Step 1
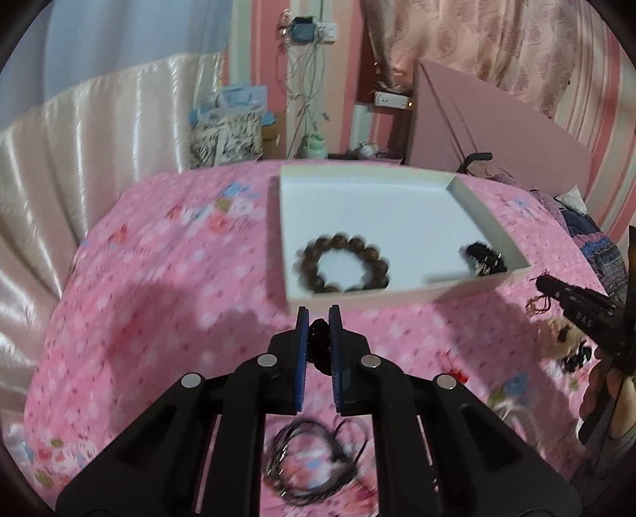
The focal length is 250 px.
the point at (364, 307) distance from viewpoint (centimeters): 22.6
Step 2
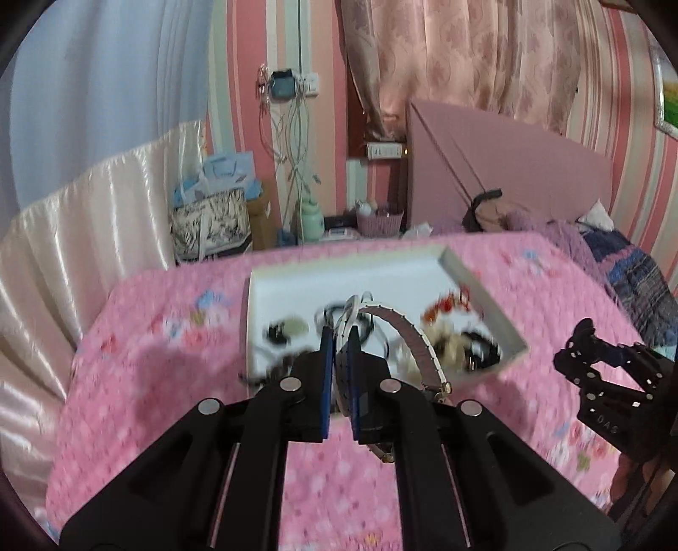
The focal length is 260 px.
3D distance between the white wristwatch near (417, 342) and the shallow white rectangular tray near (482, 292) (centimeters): 27.0
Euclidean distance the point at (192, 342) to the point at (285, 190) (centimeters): 84.9
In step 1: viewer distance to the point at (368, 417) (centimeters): 16.1
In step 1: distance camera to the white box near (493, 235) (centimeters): 31.6
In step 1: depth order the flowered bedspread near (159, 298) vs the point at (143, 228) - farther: point at (143, 228)
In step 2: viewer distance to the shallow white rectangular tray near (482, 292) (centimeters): 34.2
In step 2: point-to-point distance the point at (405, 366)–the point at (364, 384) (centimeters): 22.8
